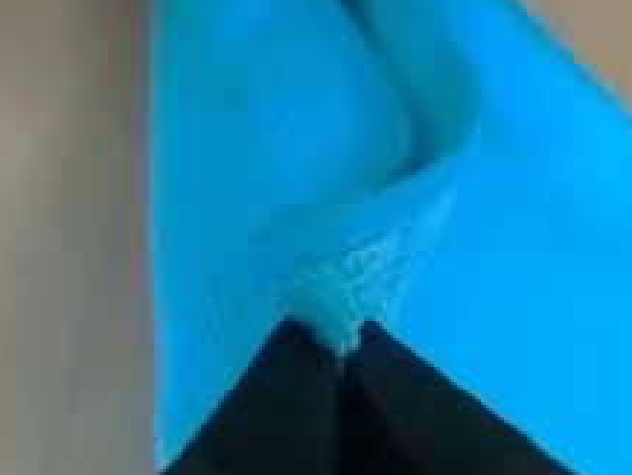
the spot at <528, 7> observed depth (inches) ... 10.2
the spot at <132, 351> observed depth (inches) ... 8.0
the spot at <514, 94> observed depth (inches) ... 9.8
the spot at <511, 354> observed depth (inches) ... 9.5
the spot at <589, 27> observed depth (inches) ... 10.5
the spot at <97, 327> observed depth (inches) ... 7.8
